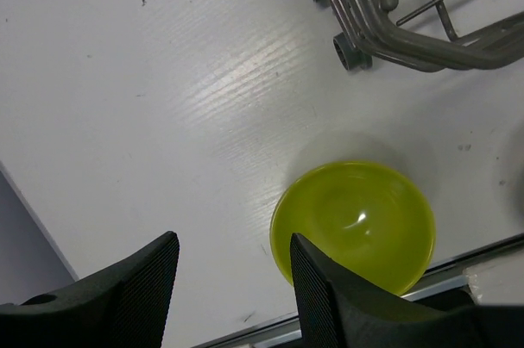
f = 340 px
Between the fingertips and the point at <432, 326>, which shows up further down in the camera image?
the point at <432, 326>

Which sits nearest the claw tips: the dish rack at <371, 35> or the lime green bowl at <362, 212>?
the dish rack

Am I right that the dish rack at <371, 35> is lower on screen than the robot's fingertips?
no

